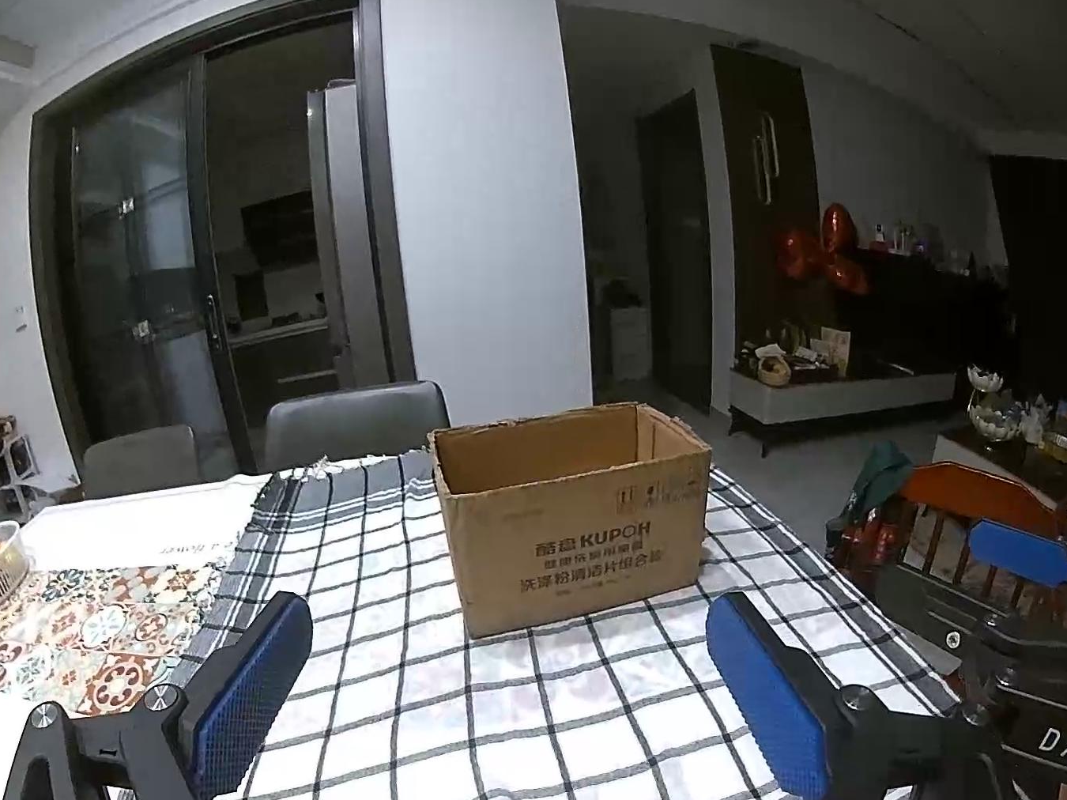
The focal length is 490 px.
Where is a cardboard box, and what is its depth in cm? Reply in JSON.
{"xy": [572, 511], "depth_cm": 38.5}
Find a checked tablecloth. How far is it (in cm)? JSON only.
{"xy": [436, 712], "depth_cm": 34.7}
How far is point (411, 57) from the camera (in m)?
1.146
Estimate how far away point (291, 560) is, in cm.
56.6
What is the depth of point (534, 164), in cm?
135.7
